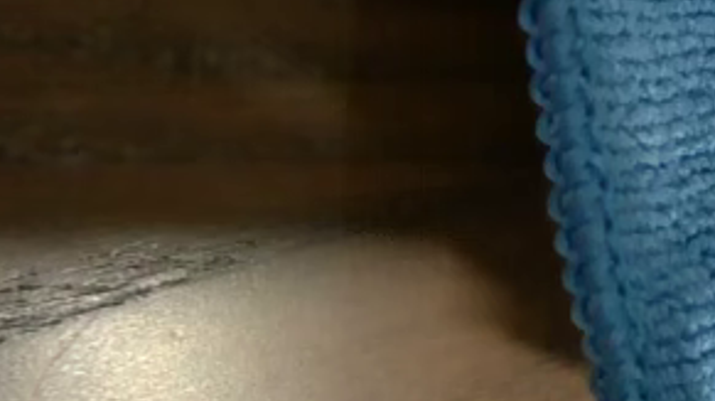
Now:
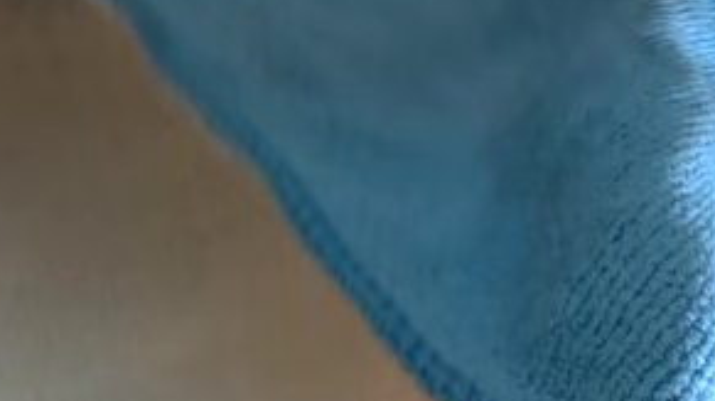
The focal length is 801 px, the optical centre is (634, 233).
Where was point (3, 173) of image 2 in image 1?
out of view
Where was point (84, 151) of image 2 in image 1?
out of view
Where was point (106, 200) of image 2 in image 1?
out of view
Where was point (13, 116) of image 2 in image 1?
out of view
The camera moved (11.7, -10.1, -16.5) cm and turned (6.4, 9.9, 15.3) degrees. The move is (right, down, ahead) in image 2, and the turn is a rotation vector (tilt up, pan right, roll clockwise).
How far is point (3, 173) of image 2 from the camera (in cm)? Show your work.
Match in image 1: out of view, so can't triangulate
Estimated depth ≈ 20.5 cm
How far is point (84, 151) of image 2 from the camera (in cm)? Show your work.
Match in image 1: out of view, so can't triangulate
Estimated depth ≈ 21.8 cm
